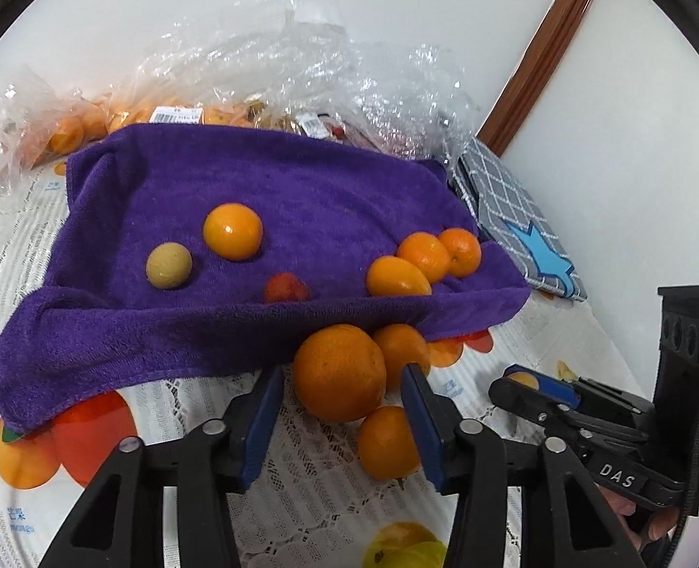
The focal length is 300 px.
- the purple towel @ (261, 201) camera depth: 21.6 cm
